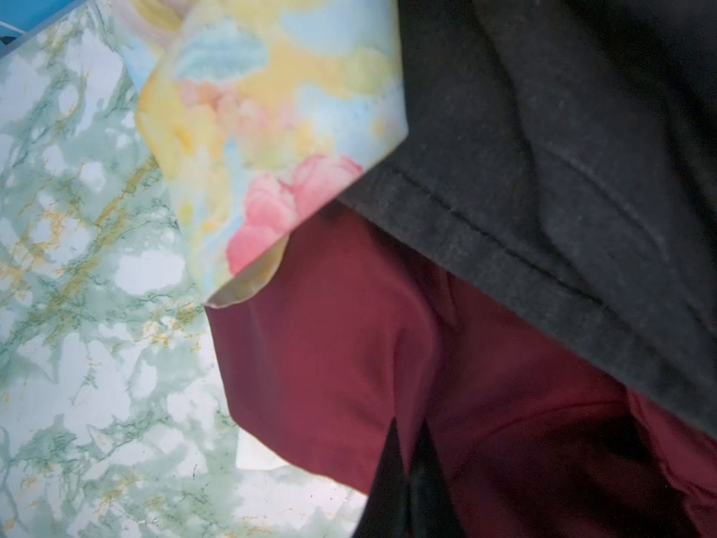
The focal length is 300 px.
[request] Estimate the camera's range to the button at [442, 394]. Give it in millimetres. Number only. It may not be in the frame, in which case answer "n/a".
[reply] n/a
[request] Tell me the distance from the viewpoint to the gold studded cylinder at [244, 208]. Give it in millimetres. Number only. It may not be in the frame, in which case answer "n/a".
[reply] n/a
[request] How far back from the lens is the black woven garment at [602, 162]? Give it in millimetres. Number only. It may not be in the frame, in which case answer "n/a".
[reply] 58
